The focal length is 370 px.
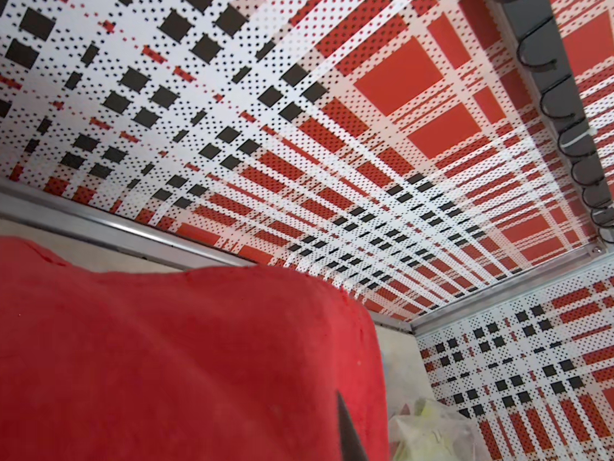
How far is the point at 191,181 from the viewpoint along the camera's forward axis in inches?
18.08

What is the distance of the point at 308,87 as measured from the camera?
0.367m

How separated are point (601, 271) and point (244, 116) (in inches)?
32.47

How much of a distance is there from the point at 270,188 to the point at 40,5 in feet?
0.997

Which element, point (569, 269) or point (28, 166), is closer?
point (28, 166)

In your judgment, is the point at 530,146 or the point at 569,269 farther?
the point at 569,269

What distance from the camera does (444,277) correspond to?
846 mm

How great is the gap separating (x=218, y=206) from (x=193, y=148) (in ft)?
0.385

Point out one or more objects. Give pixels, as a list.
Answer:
- red trousers (41,389)

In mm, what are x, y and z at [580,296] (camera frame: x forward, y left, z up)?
(824, -574, -127)

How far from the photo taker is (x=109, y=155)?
0.396 m

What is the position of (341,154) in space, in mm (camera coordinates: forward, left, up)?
(465, -43, 91)

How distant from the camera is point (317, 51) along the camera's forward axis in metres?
0.334

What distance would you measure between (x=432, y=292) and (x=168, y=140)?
0.712m

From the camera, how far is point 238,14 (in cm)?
29.1

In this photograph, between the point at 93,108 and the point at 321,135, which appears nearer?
the point at 93,108

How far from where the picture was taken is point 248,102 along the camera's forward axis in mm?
370

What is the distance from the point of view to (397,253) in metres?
0.736
